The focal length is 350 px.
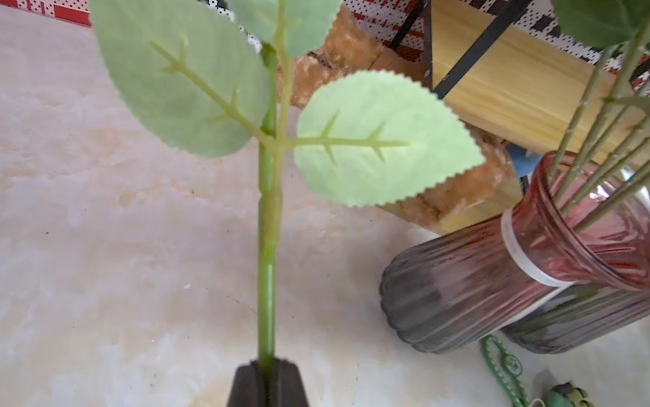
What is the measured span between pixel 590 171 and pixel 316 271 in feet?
0.820

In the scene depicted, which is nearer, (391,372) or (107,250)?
(107,250)

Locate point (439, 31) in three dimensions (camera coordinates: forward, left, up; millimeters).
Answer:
(410, -122, 178)

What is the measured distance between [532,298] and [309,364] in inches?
7.82

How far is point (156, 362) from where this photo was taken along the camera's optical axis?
301 millimetres

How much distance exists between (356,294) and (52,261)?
313 mm

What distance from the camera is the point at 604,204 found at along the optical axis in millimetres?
273

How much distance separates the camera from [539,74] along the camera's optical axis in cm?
44.7

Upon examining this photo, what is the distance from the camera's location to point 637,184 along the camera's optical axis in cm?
25.1

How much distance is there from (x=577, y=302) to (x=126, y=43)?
465 millimetres

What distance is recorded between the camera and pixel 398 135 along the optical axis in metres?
0.082

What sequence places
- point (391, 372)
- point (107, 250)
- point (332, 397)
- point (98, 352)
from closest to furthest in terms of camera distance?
1. point (98, 352)
2. point (107, 250)
3. point (332, 397)
4. point (391, 372)

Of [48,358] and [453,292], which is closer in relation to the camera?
[48,358]

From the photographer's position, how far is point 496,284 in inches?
12.77

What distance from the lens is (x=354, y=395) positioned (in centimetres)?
36.6

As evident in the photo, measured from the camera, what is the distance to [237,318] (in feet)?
1.145

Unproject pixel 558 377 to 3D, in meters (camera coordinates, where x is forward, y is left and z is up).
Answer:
(0.483, -0.265, -0.188)

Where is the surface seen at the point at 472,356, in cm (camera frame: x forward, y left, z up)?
(44.6, -15.9, -15.9)

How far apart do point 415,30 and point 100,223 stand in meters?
0.493

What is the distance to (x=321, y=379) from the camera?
35.9cm

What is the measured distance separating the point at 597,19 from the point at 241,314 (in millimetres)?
325

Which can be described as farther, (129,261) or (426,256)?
(426,256)

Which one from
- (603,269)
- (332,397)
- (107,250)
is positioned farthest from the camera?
(332,397)
